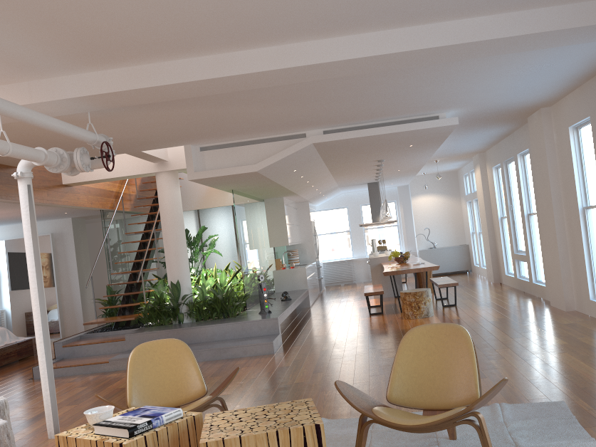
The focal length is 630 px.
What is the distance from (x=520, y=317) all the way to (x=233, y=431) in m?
6.20

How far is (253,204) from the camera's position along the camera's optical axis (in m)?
11.6

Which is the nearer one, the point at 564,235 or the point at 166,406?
the point at 166,406

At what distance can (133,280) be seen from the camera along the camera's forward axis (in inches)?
412

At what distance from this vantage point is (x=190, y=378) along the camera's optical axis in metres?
4.55

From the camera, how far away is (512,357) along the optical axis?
5906mm

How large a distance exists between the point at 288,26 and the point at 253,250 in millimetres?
6904

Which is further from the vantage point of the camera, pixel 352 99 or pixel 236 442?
pixel 352 99

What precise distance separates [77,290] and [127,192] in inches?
94.3

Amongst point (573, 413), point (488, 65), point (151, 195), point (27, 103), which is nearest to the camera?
point (573, 413)

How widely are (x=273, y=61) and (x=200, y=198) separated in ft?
29.6

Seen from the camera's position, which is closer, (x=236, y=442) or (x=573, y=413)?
(x=236, y=442)

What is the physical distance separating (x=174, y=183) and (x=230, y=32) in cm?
516

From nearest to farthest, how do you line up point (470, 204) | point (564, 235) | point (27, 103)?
point (27, 103), point (564, 235), point (470, 204)

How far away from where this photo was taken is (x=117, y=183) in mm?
11399

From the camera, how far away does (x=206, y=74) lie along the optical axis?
4.77m

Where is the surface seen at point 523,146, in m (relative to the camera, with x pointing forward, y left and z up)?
(9.85, -3.55, 1.21)

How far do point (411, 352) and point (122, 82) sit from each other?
2923mm

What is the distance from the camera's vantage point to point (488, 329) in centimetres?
760

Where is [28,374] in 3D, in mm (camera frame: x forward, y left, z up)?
(8546, 3601, -2022)

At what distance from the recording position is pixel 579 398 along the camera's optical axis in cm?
436

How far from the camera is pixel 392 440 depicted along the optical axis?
4.00 meters

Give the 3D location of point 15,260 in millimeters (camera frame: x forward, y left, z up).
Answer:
(12718, 5595, -729)
